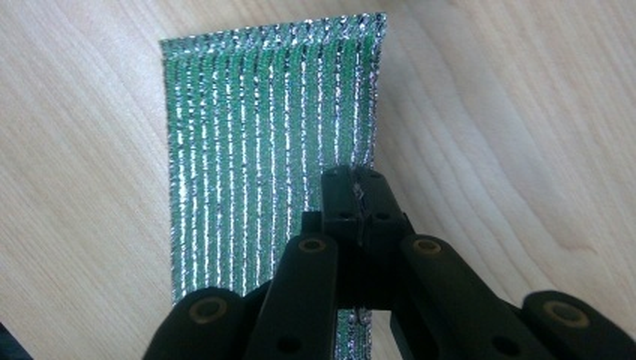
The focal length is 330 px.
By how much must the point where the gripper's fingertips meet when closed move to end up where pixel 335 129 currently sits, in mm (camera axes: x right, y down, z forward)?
(-3, -24, 2)

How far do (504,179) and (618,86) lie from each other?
0.065m

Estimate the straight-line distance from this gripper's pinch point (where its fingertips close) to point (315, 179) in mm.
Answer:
14

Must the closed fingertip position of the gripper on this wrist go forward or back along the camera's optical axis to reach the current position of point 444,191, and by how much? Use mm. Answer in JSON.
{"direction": "forward", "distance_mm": 40}

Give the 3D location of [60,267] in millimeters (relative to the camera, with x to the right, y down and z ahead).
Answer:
(-120, 41, 151)

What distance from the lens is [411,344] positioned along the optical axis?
0.066 metres

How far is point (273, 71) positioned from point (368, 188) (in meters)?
0.053

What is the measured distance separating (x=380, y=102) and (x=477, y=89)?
45 mm

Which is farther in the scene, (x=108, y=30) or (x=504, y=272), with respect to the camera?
(x=504, y=272)

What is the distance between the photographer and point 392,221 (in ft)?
0.257

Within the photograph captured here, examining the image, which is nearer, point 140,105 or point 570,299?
point 570,299

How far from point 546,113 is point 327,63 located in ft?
0.361

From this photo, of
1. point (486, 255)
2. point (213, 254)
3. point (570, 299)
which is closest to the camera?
point (570, 299)

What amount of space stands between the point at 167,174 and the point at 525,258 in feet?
0.574

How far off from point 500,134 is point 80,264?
204 millimetres

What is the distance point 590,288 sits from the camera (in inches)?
6.39

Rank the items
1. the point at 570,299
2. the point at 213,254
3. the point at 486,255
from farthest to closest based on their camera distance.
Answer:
the point at 486,255 → the point at 213,254 → the point at 570,299

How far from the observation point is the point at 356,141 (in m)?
0.114

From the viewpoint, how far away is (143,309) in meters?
0.155

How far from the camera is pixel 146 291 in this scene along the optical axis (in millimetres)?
154

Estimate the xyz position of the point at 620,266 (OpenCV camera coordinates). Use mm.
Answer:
(150, 43, 161)

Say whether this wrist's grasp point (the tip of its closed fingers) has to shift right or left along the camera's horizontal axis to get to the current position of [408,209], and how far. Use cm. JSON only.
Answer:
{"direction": "right", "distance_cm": 3.4}

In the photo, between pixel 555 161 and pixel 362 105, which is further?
pixel 555 161

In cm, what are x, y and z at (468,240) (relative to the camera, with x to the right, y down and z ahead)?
(7.3, 2.9, 15.6)

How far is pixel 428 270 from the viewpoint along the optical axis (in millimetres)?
65

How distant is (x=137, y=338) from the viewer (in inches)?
6.17

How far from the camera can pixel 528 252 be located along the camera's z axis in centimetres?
15.8
